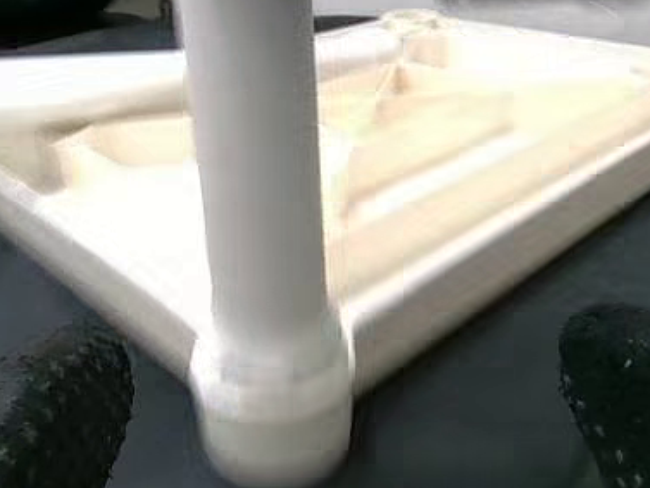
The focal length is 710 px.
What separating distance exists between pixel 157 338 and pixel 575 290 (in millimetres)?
166

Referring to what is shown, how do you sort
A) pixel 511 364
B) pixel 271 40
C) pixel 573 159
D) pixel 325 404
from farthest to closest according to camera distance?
pixel 573 159 > pixel 511 364 > pixel 325 404 > pixel 271 40

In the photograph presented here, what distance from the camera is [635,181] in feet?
1.114

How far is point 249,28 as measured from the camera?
0.132m

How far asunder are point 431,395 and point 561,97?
0.882 ft

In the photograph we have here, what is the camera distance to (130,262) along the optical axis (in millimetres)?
227

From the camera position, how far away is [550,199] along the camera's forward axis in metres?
0.281

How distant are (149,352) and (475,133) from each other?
0.819 feet

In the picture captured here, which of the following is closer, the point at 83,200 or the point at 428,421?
the point at 428,421

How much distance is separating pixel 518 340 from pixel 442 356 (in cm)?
3.0

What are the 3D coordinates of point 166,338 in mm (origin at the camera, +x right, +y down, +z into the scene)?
(-50, 30, 215)

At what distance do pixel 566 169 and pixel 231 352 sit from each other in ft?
0.766

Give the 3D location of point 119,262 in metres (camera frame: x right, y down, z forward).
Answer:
(-0.068, 0.007, 0.227)

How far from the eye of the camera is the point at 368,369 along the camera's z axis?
224mm

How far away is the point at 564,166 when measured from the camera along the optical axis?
345 millimetres

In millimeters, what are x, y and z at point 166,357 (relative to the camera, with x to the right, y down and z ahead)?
(-53, 38, 226)

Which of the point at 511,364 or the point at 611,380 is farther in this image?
the point at 511,364

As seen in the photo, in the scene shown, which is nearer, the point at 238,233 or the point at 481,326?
the point at 238,233

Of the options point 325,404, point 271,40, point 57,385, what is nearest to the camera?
point 57,385

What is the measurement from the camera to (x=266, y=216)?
15.0cm

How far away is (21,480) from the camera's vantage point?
0.063 metres

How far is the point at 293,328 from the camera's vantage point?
0.166 m

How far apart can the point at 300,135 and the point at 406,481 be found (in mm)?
105
